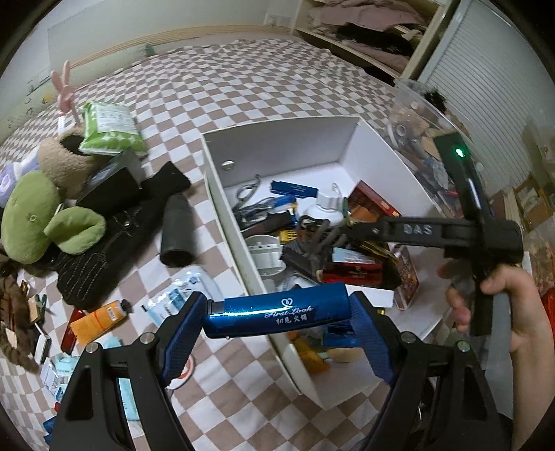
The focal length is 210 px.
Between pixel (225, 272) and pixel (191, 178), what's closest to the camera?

pixel (225, 272)

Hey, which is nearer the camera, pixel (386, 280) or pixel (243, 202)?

pixel (386, 280)

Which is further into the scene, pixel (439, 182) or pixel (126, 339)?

pixel (439, 182)

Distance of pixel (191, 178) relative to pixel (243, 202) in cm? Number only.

10.3

